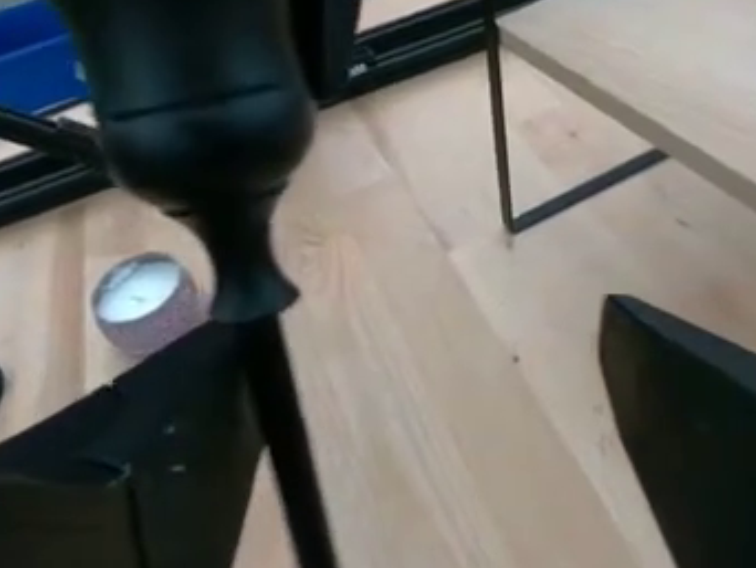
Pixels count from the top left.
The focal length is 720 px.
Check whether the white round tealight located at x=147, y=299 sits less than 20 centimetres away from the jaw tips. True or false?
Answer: False
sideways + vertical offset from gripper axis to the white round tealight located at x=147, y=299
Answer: Left: 14.1 centimetres, down: 15.1 centimetres
